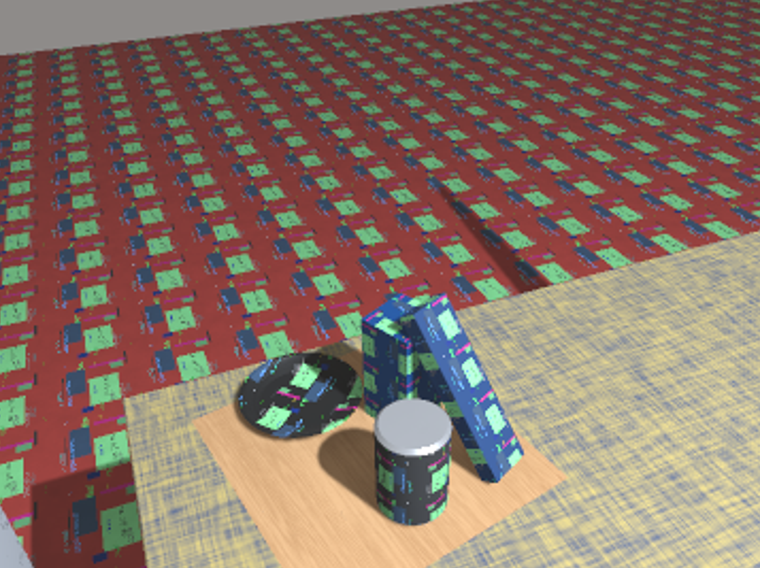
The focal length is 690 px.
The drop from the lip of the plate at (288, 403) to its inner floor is 1 cm.
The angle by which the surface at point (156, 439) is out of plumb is 90 degrees.
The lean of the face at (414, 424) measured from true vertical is 90 degrees.
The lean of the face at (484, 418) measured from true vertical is 36 degrees.
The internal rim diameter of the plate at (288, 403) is 14 cm.
